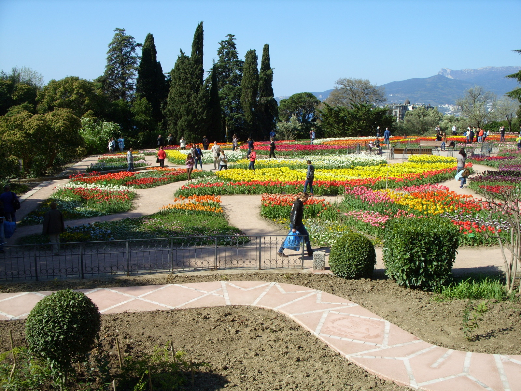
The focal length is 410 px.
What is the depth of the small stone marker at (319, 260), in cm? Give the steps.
Opposite edges: (319, 251), (318, 270)
True size across the line of sight ≈ 38.6 cm
Apparent size = √((319 - 318)² + (270 - 251)²) = 19 px
Depth = focal length · true size / apparent size = 410 · 38.6 / 19 = 832.9 cm
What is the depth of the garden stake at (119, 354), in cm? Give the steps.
Opposite edges: (116, 336), (121, 368)
True size across the line of sight ≈ 35.8 cm
Apparent size = √((121 - 116)² + (368 - 336)²) = 32 px
Depth = focal length · true size / apparent size = 410 · 35.8 / 32 = 458.7 cm
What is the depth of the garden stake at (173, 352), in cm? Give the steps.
Opposite edges: (171, 340), (174, 363)
True size across the line of sight ≈ 25.9 cm
Apparent size = √((174 - 171)² + (363 - 340)²) = 23 px
Depth = focal length · true size / apparent size = 410 · 25.9 / 23 = 461.7 cm
